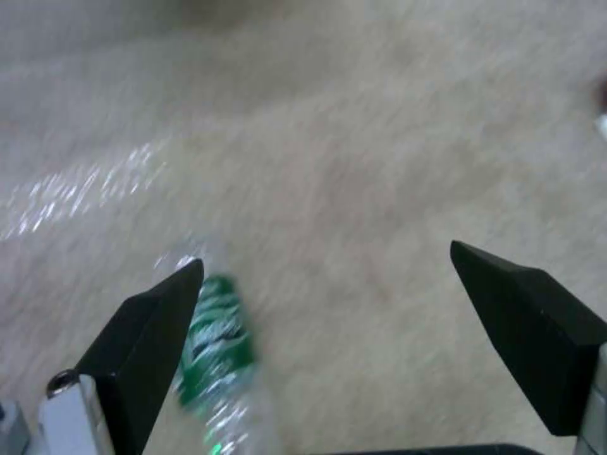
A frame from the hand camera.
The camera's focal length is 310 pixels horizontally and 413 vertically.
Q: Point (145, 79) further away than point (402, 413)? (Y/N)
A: Y.
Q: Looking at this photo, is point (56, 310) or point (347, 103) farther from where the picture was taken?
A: Seen from the camera, of point (56, 310) and point (347, 103) the further one is point (347, 103).
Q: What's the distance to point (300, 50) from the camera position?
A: Relative to the camera, point (300, 50) sits at a depth of 37.6 centimeters.
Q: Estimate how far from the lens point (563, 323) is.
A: Point (563, 323) is at a depth of 7.8 centimeters.
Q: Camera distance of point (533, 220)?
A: Measured from the camera, point (533, 220) is 31.4 centimeters away.
